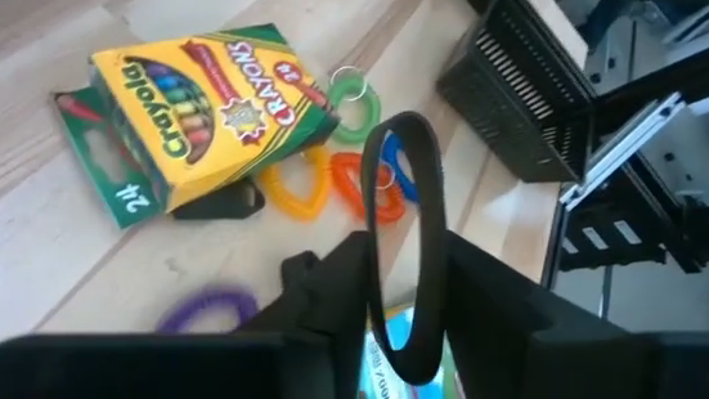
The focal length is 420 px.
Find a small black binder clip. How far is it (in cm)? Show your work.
Pixel: (216, 201)
Opposite edges: (194, 219), (260, 191)
Span in the image = √((260 - 194)² + (219 - 191)²) = 72 px
Physical span ≈ 3.5 cm
Distance = focal length · physical span / span in the image = 420 · 3.5 / 72 = 20.4 cm
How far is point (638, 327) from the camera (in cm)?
220.2
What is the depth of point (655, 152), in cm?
302.5
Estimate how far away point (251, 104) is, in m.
0.202
